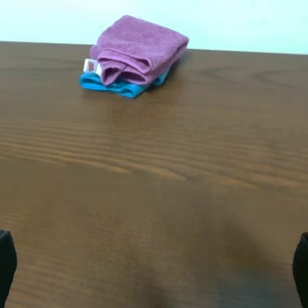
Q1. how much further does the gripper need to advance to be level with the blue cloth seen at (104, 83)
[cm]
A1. 37.7 centimetres

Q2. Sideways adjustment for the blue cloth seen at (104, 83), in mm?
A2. 72 millimetres left

